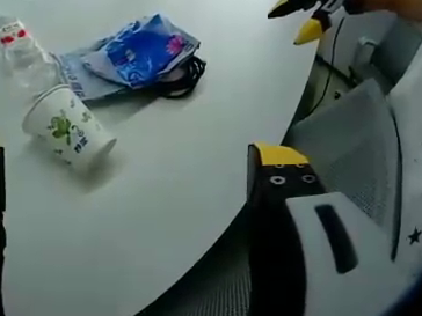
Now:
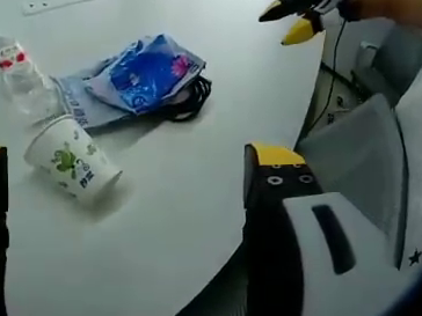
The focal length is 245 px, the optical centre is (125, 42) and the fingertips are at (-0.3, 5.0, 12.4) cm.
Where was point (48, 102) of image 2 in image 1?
[46, 75]
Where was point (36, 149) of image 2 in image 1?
[33, 118]
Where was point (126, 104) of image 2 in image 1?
[122, 79]
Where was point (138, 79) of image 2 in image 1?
[134, 55]
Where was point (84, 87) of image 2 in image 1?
[82, 63]
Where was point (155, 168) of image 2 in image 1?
[150, 141]
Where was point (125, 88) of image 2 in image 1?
[122, 64]
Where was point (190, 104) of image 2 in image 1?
[185, 82]
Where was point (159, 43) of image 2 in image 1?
[155, 23]
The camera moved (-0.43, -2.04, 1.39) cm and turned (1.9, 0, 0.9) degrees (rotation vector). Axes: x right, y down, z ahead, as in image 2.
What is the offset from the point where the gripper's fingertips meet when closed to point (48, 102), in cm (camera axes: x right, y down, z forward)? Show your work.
In image 1: (46, 75)
Lens distortion: too large to triangulate
Depth ≈ 29.2 cm
Right of the camera ≈ -9.8 cm
Down from the camera ≈ 7.6 cm
Offset = (right, down, depth) - fingertips = (-9.8, 7.6, 29.2) - (-0.3, 5.0, 12.4) = (-9.5, 2.6, 16.8) cm
If I closed now, would that point be between the fingertips? no
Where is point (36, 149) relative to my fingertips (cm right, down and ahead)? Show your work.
In image 1: (33, 118)
Lens distortion: too large to triangulate
Depth ≈ 21.2 cm
Right of the camera ≈ -8.8 cm
Down from the camera ≈ 10.6 cm
Offset = (right, down, depth) - fingertips = (-8.8, 10.6, 21.2) - (-0.3, 5.0, 12.4) = (-8.5, 5.6, 8.8) cm
If I closed now, would that point be between the fingertips? no
